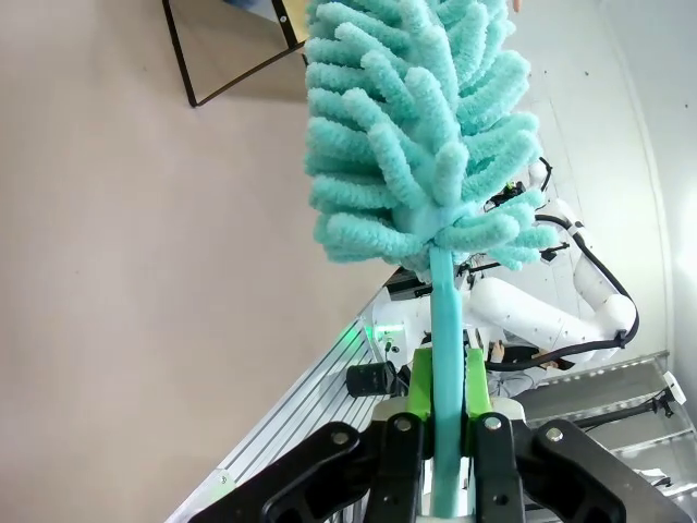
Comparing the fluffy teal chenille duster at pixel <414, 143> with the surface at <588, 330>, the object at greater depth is the surface at <588, 330>.
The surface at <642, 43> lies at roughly 84 in from the camera.
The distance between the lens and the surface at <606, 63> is 105 in.
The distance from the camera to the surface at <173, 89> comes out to 16 in.
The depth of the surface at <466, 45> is 5 in.
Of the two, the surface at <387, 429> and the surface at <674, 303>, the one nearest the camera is the surface at <387, 429>.
